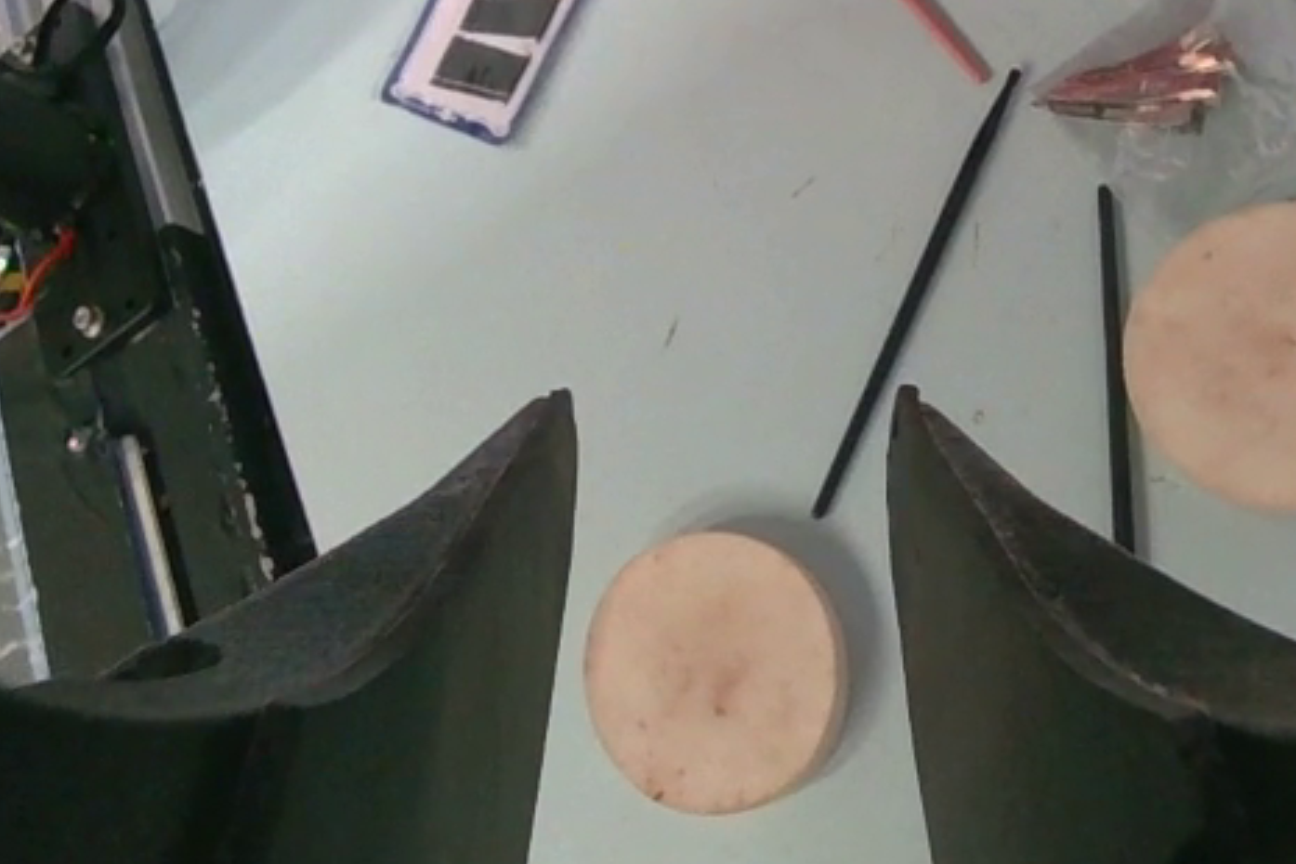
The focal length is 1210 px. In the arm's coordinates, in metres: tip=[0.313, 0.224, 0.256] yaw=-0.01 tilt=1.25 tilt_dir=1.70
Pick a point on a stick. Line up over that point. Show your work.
Stick: pixel (979, 146)
Spot straight below the gripper: (1033, 582)
Error right in the picture ≈ -0.006 m
Error up in the picture ≈ 0.143 m
Picture right, in the arm's axes = (cos(yaw), sin(yaw)) = (cos(-0.01), sin(-0.01)) = (1.000, -0.010)
Picture up, in the arm's axes = (-sin(yaw), cos(yaw)) = (0.010, 1.000)
Move = error right × picture right + error up × picture up = -0.006 × (1.000, -0.010) + 0.143 × (0.010, 1.000) = (-0.005, 0.143) m
New position = tip + move = (0.313, 0.224) + (-0.005, 0.143) = (0.308, 0.367) m
Length of the move = √((-0.005)² + 0.143²) = 0.143 m
Lined up before moving (within 0.02 m)? 0.143 ≥ 0.02, so no
